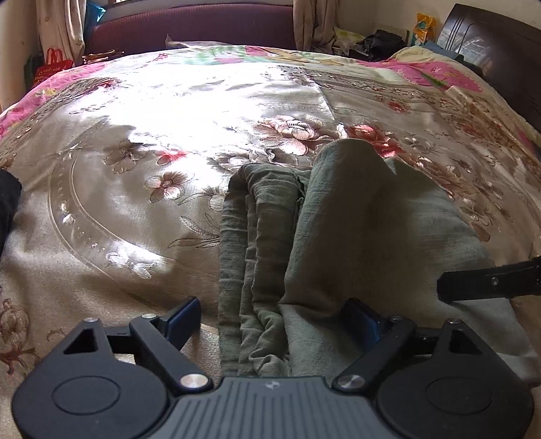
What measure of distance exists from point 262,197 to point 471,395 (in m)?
0.14

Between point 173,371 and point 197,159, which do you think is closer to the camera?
point 173,371

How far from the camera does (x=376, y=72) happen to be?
81.0 cm

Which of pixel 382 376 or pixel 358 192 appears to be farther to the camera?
pixel 358 192

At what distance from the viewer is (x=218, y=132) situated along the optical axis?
314 mm

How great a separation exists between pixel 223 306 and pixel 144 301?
4.9 cm

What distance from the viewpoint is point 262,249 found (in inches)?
5.75

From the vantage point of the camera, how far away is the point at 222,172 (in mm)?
232

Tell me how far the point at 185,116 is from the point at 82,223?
21.9cm

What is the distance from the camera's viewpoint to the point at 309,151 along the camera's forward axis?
0.31 metres

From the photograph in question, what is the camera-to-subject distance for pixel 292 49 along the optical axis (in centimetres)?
175.7

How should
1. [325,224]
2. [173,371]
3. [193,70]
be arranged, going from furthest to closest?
1. [193,70]
2. [325,224]
3. [173,371]

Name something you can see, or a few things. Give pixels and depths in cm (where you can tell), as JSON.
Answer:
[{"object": "dark headboard", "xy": [503, 55]}, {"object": "olive-green pants", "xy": [341, 220], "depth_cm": 14.0}, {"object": "floral bedspread", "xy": [162, 134], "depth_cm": 28.5}]

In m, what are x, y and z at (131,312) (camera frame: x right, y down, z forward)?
(-0.081, 0.052, 0.133)

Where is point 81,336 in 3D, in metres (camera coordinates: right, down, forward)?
(-0.067, 0.040, 0.070)

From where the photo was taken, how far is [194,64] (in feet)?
2.18

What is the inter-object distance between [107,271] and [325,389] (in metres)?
0.15

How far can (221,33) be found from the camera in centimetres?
159.7
